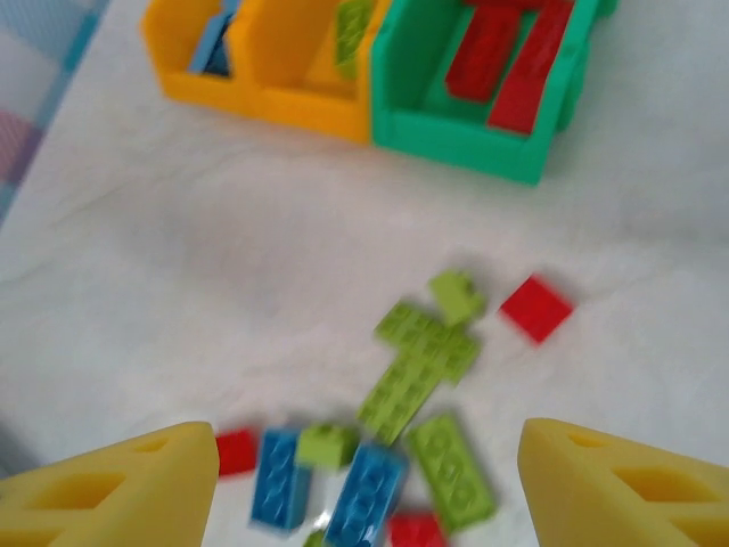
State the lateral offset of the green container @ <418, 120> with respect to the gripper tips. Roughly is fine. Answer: right by 4 cm
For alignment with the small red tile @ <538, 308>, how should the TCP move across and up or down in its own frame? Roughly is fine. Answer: right by 10 cm, down by 6 cm
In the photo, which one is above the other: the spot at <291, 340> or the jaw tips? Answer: the spot at <291, 340>
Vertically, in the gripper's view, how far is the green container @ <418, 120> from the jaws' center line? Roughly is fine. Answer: up by 3 cm
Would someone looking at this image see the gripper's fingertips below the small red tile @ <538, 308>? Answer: yes
